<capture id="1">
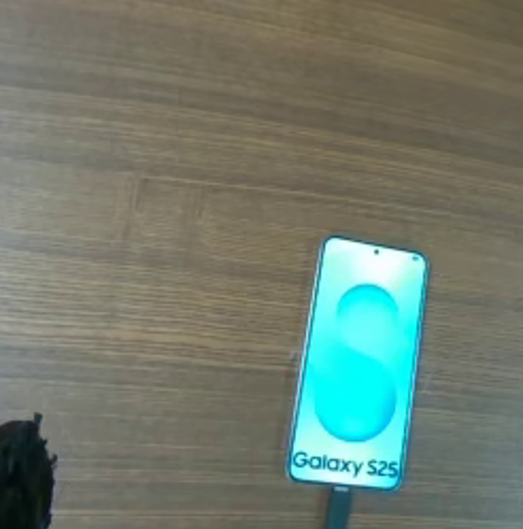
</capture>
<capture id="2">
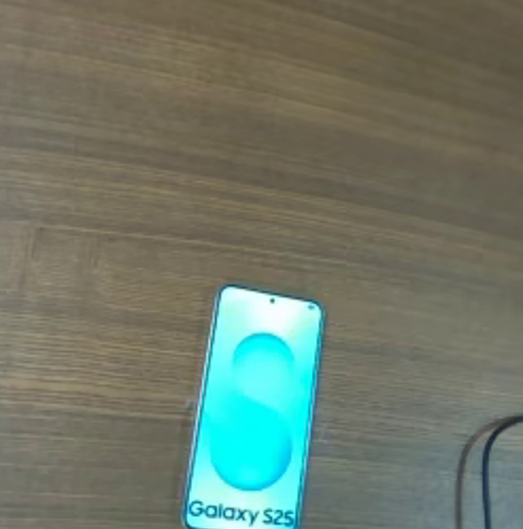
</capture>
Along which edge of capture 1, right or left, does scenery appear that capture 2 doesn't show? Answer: Left.
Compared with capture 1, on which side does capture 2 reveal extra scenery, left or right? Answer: Right.
